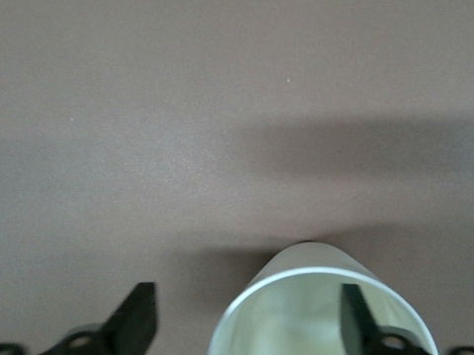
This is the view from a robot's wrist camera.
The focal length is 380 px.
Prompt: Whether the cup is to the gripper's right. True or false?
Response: True

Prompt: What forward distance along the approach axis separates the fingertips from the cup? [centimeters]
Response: 2.3 cm

